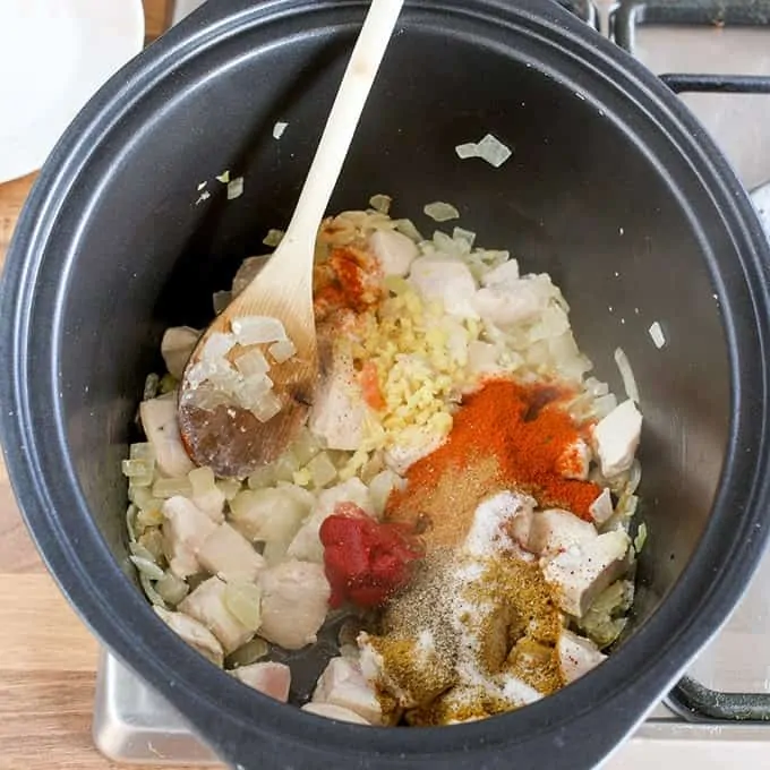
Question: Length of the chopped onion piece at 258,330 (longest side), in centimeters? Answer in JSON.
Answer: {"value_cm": 1.9}

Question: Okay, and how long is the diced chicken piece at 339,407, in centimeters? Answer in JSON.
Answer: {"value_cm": 3.4}

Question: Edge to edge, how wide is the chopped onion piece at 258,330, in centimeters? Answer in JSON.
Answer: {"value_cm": 1.0}

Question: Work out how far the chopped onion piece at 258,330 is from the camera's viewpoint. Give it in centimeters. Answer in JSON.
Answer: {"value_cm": 56.2}

